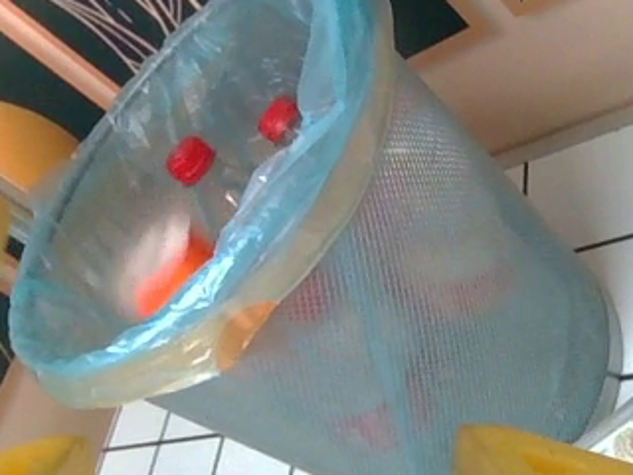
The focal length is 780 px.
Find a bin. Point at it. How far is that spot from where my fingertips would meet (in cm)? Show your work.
Where the fingertips would meet: at (270, 471), depth ≈ 9.3 cm
Bin: at (386, 301), depth ≈ 35.1 cm
Ahead = object depth − fingertip depth = 35.1 − 9.3 = 25.8 cm
Right of the fingertips ≈ 5.8 cm
Down from the fingertips ≈ 1.9 cm
Total distance = √(ahead² + right² + down²) = √(25.8² + 5.8² + 1.9²) = 26.5 cm
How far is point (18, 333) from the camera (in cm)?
41.4
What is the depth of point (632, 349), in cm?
46.9
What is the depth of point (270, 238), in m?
0.301
